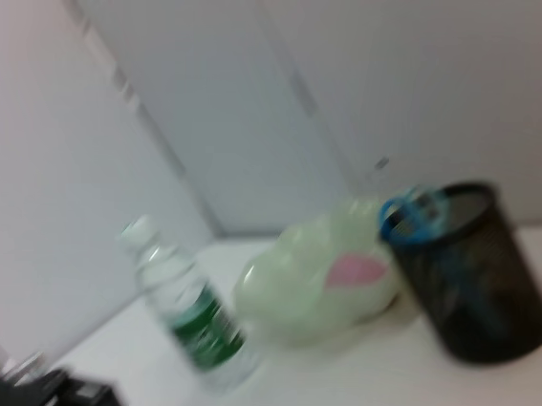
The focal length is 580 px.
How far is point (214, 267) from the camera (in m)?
0.888
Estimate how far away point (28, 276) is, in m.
0.873
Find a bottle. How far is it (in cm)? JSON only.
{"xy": [193, 309], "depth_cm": 51.2}
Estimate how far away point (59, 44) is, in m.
0.909
